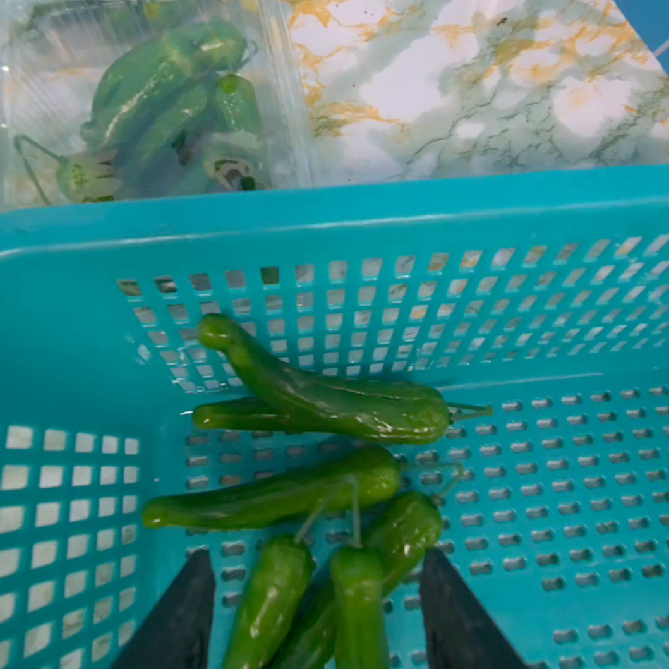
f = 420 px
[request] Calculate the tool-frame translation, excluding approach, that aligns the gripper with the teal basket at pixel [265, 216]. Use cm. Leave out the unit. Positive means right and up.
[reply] -1.1, 6.3
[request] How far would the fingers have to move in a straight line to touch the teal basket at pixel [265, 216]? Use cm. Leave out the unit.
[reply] 8.2
